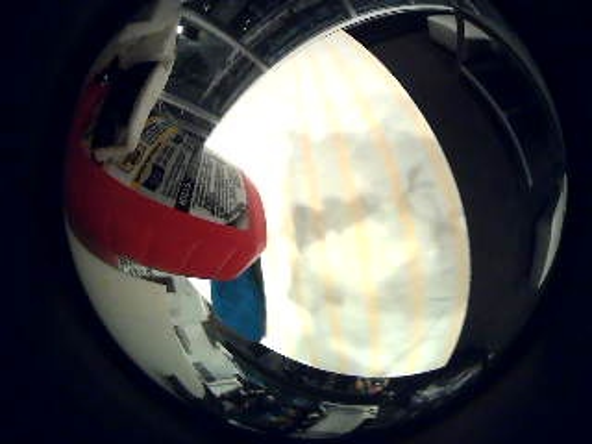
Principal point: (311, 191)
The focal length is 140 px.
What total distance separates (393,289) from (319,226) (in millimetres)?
148

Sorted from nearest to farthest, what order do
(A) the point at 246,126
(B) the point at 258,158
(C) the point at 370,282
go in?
1. (C) the point at 370,282
2. (B) the point at 258,158
3. (A) the point at 246,126

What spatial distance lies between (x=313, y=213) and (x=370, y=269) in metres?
0.126

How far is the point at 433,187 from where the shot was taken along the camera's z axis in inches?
5.82

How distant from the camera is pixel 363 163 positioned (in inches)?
8.21

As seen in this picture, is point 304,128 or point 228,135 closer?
point 304,128

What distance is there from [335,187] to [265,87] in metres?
0.526

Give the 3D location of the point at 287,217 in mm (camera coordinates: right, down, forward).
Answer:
(-51, 66, 264)

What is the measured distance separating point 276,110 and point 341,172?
0.980ft

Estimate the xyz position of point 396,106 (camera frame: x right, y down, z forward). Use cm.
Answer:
(14.2, -13.2, 19.6)

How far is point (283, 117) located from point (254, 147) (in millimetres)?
128

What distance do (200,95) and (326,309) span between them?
14.383 feet

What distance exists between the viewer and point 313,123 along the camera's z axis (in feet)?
0.935

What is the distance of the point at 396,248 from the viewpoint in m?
0.156

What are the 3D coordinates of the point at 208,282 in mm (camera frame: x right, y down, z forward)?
(-449, 418, 413)

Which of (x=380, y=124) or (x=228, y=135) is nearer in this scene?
(x=380, y=124)

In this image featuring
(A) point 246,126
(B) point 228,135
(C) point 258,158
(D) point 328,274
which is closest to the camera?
(D) point 328,274

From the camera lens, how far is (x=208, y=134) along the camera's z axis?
2099mm

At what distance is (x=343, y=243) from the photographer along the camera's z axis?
7.77 inches

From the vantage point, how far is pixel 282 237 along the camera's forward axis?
0.854ft

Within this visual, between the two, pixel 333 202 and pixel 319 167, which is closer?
pixel 333 202

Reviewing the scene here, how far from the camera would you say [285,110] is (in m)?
0.353

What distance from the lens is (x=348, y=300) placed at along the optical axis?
167 millimetres
